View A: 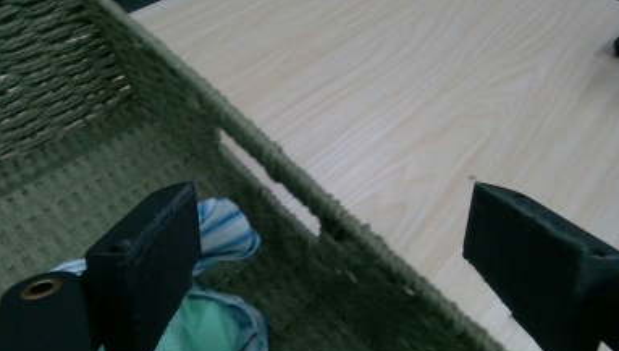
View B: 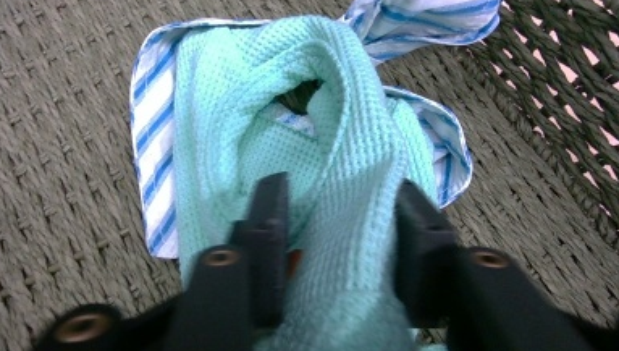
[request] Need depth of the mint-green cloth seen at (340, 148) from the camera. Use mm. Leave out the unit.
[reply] 99
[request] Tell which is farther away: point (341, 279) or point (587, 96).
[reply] point (587, 96)
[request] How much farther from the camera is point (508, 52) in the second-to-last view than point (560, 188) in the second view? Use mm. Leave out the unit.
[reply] 230
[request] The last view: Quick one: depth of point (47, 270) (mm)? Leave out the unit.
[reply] 145
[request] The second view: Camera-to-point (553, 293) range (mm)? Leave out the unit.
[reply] 148
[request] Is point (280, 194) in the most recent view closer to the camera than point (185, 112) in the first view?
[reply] Yep.
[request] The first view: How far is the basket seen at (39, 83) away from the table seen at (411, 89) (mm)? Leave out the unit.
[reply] 310
